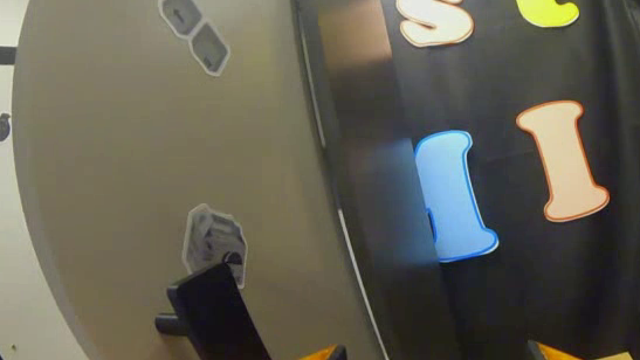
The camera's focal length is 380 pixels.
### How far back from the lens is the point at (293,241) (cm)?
It's 24.3 centimetres away.

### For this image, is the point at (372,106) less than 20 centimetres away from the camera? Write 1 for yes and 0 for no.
0

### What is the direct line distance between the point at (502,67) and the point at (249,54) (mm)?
Somewhere around 756 millimetres.

